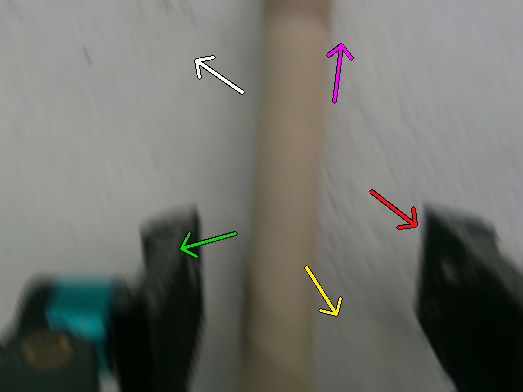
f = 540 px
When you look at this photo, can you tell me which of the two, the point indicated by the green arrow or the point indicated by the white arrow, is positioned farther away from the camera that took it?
point indicated by the white arrow
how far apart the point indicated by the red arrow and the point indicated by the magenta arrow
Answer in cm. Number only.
4.6
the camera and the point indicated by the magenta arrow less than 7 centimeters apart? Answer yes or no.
No
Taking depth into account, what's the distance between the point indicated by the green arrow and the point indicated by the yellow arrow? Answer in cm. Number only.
4.1
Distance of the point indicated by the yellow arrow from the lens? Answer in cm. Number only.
10.8
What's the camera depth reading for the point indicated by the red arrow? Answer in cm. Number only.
11.2
